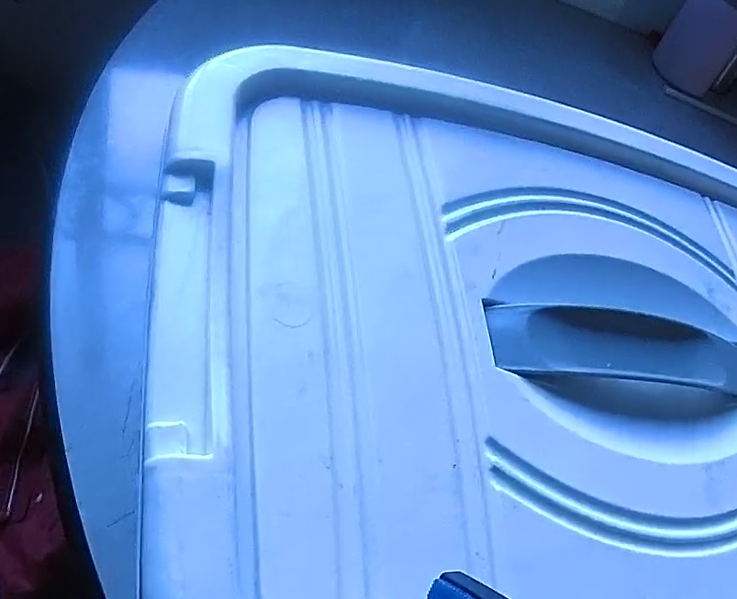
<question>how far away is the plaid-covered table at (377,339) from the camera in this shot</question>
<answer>Not found.</answer>
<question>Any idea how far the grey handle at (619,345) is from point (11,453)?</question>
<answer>0.512m.</answer>
